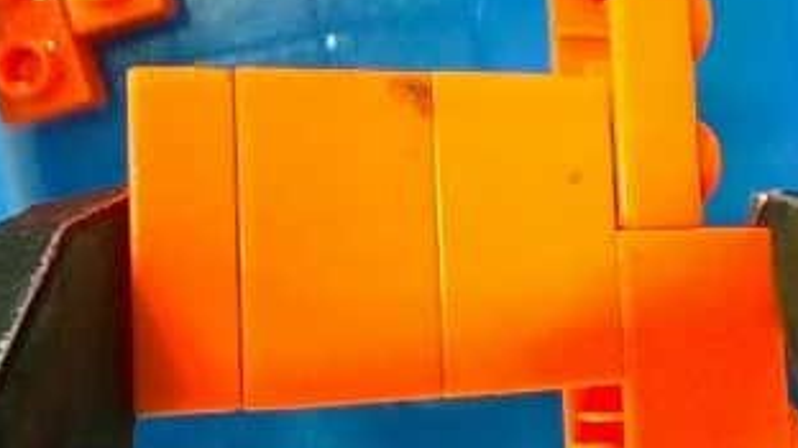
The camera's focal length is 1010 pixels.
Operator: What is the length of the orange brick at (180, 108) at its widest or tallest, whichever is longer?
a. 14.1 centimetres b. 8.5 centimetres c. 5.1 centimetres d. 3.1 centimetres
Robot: d. 3.1 centimetres
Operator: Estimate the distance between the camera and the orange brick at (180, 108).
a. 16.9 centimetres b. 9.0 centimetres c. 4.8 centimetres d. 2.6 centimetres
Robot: b. 9.0 centimetres
